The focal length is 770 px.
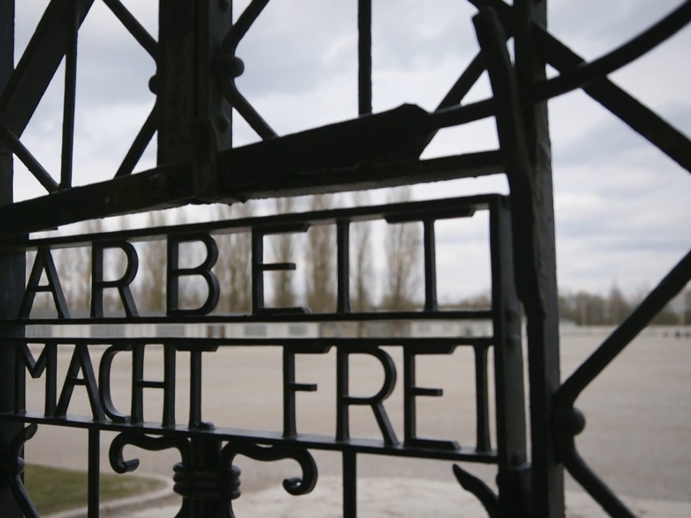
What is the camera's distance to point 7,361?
228 cm

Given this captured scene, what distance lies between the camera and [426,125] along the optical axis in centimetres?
149

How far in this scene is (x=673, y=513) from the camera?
6585mm

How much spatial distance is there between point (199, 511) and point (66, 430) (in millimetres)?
10385

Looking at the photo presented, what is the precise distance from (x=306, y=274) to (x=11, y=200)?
97.7 ft

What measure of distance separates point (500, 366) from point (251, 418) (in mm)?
10583

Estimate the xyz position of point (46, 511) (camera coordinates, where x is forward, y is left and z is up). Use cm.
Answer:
(601, 237, -200)

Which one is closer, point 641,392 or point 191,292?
point 641,392

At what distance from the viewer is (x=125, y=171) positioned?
2.02 metres

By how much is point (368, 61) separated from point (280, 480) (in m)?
7.04

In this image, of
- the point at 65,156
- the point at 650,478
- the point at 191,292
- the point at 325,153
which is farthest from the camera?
the point at 191,292

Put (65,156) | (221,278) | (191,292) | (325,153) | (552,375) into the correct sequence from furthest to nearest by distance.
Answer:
1. (221,278)
2. (191,292)
3. (65,156)
4. (325,153)
5. (552,375)

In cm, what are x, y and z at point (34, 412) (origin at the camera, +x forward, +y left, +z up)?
(230, 94, -47)

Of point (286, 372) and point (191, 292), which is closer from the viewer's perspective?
point (286, 372)

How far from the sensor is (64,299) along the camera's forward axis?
213cm

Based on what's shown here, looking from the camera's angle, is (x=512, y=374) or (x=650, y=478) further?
(x=650, y=478)

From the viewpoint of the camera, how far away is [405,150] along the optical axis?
59.2 inches

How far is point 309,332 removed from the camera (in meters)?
28.2

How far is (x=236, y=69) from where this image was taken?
1.85 metres

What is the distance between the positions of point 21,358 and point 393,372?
4.05 feet

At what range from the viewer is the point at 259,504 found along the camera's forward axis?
6963mm

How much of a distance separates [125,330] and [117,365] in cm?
165

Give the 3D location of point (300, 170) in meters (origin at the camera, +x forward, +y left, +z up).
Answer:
(1.64, 0.10, 0.19)
